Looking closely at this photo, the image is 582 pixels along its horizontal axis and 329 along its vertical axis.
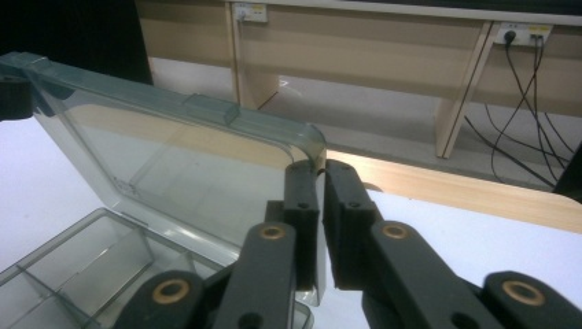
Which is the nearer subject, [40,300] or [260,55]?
[40,300]

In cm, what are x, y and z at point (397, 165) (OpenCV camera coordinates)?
(14.8, 0.0, 41.3)

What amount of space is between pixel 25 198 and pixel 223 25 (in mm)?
1498

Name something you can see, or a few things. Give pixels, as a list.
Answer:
- lid (170, 158)

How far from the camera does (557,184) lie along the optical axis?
1071mm

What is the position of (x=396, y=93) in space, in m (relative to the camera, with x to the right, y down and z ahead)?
(0.834, -0.563, 2.360)

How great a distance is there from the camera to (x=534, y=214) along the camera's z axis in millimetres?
336

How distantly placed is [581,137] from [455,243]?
81.26 inches

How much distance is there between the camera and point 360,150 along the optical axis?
65.98 inches

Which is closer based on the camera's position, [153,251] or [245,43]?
[153,251]

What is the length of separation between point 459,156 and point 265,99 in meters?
1.286

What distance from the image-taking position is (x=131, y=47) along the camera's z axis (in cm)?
121.3

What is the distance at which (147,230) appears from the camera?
234 mm

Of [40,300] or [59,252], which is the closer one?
[40,300]

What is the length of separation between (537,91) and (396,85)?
1.912 feet

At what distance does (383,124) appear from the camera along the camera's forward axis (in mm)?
1942

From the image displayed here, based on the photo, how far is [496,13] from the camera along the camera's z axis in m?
1.183

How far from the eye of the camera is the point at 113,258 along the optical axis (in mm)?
221
